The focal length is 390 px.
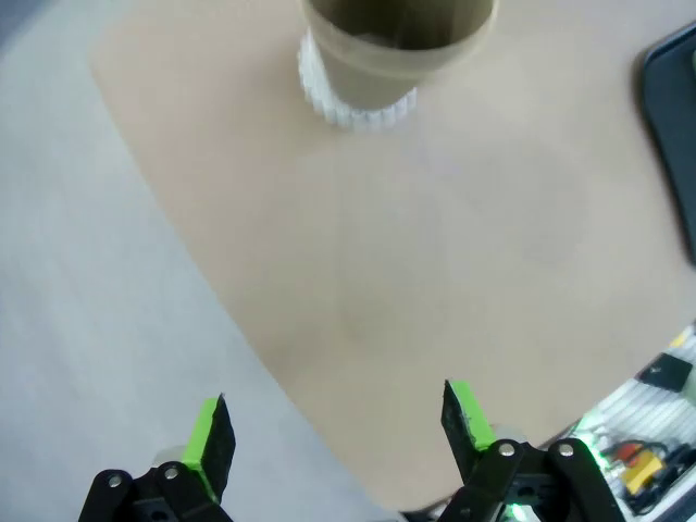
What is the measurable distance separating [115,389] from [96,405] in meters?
0.084

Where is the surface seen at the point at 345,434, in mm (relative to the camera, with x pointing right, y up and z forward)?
(-1, -155, 340)

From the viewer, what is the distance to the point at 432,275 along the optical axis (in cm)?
31.4

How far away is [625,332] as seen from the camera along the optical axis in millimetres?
332

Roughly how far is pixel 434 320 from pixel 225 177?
20.5 cm

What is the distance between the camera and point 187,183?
295mm

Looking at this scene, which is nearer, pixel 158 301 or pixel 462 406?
pixel 462 406

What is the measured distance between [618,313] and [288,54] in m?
0.387

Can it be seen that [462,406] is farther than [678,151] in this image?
No

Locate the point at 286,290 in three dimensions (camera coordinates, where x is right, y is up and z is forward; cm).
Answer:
(-4.8, -2.0, 31.3)

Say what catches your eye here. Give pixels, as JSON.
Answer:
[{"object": "tan cup", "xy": [397, 38]}]

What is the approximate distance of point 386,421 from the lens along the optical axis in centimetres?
33.8

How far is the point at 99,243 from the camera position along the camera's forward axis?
674mm

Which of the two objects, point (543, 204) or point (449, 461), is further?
point (449, 461)

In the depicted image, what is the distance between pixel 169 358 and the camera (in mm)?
718

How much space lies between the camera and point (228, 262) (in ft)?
1.008

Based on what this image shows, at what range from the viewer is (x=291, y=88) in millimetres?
286

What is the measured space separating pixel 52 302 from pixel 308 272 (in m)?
0.719
